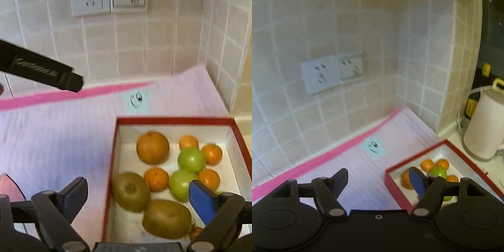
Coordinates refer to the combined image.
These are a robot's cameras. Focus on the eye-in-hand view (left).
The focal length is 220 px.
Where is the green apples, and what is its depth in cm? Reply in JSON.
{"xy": [190, 159], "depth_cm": 35.4}
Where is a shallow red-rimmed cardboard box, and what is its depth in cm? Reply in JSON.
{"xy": [110, 180], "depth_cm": 30.2}
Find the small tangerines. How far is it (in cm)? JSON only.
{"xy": [211, 154], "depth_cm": 37.5}
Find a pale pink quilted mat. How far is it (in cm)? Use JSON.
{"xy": [44, 139], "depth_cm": 44.2}
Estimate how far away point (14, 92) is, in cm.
53.3
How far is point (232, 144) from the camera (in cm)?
39.2
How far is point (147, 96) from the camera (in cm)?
52.1
